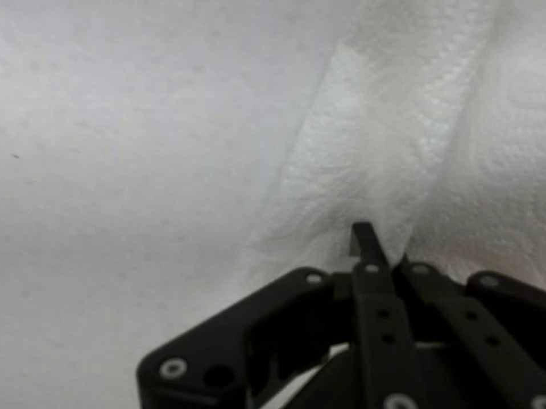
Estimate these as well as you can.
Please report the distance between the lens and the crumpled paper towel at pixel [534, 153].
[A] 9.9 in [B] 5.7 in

B

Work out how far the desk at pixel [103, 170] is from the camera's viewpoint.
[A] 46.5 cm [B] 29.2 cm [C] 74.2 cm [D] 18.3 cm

D

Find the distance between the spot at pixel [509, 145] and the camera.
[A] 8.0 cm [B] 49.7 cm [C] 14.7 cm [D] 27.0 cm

C

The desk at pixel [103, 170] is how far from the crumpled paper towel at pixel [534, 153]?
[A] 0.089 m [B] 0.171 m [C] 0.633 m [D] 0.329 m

B

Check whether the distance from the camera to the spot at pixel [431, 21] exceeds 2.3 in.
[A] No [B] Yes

B

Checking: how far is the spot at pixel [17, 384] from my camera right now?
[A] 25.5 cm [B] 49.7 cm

A

